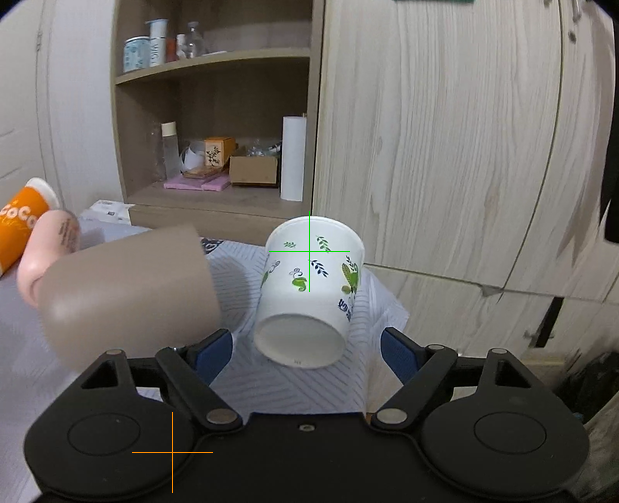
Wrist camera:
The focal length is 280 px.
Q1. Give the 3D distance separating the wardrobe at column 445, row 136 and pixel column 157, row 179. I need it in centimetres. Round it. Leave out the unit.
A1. 69

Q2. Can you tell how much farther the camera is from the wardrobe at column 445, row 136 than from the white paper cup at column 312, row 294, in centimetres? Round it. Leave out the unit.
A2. 20

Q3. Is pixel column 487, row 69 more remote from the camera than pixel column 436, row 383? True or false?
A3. True

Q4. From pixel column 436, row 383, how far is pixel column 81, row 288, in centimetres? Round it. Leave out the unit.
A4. 16

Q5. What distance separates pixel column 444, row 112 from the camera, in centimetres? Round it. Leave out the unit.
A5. 33

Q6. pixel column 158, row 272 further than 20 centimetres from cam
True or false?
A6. False

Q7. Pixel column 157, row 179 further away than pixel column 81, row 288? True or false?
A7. True

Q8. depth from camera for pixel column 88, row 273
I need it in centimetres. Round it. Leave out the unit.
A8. 12

